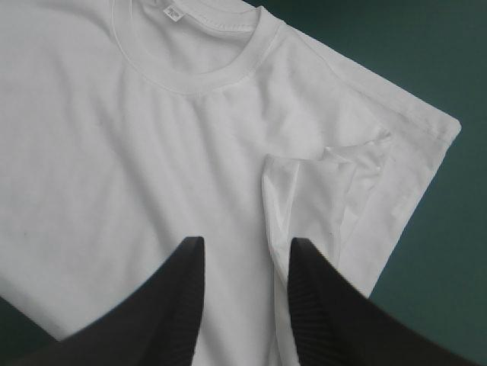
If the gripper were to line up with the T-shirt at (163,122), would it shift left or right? Left, no doubt.
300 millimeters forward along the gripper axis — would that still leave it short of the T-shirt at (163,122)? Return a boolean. False
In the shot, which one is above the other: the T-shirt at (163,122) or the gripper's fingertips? The T-shirt at (163,122) appears above the gripper's fingertips in the shot.
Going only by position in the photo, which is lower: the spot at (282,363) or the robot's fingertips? The spot at (282,363) is lower in the photo.
